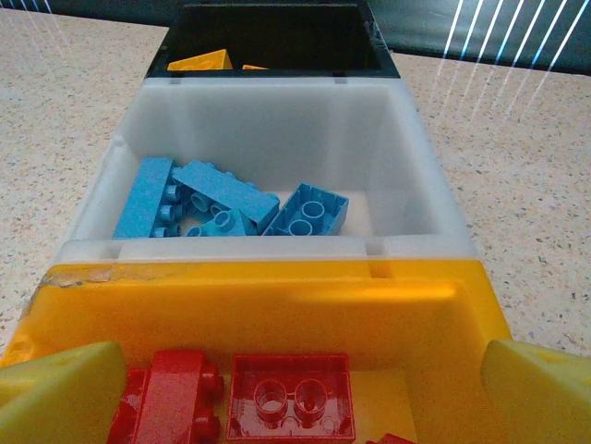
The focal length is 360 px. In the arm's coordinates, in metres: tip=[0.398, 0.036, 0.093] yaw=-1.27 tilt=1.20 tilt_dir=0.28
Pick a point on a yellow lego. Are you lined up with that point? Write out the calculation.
Yellow lego: at (218, 59)
Going straight down, the gripper lands at: (297, 419)
Offset right in the image ≈ -0.058 m
Offset up in the image ≈ 0.229 m
Image right, in the arm's axes = (cos(yaw), sin(yaw)) = (cos(-1.27), sin(-1.27)) = (0.296, -0.955)
Image up, in the arm's axes = (-sin(yaw), cos(yaw)) = (0.955, 0.296)
Move = offset right * image right + offset up * image up = -0.058 * (0.296, -0.955) + 0.229 * (0.955, 0.296) = (0.202, 0.123) m
New position = tip + move = (0.398, 0.036) + (0.202, 0.123) = (0.600, 0.159) m
Distance to move = sqrt(0.202^2 + 0.123^2) = 0.237 m
Lined up (within 0.02 m)? 0.237 >= 0.02, so no
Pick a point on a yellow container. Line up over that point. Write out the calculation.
Yellow container: at (413, 323)
Going straight down, the gripper lands at: (297, 419)
Offset right in the image ≈ 0.042 m
Offset up in the image ≈ 0.026 m
Image right, in the arm's axes = (cos(yaw), sin(yaw)) = (cos(-1.27), sin(-1.27)) = (0.296, -0.955)
Image up, in the arm's axes = (-sin(yaw), cos(yaw)) = (0.955, 0.296)
Move = offset right * image right + offset up * image up = 0.042 * (0.296, -0.955) + 0.026 * (0.955, 0.296) = (0.037, -0.032) m
New position = tip + move = (0.398, 0.036) + (0.037, -0.032) = (0.435, 0.004) m
Distance to move = sqrt(0.037^2 + (-0.032)^2) = 0.049 m
Lined up before the move (within 0.02 m)? 0.049 >= 0.02, so no
